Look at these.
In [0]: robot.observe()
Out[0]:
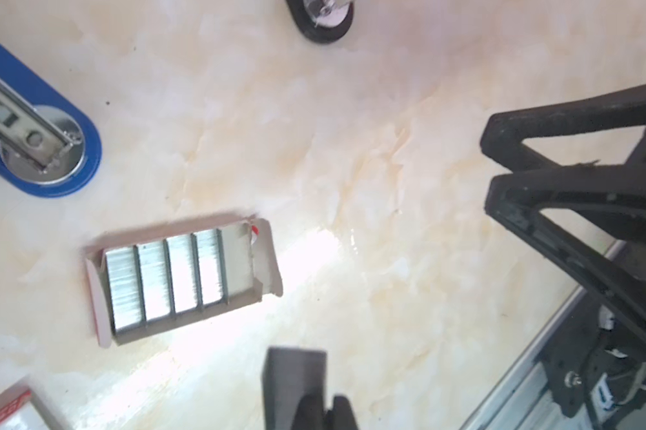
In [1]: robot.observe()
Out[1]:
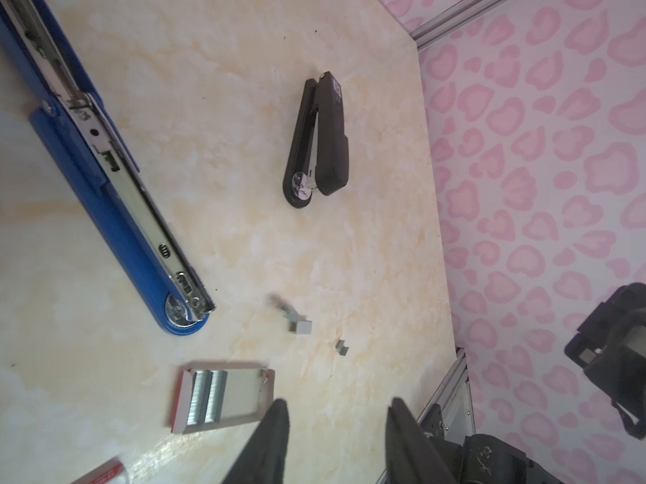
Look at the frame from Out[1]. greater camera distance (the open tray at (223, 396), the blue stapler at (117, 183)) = The open tray.
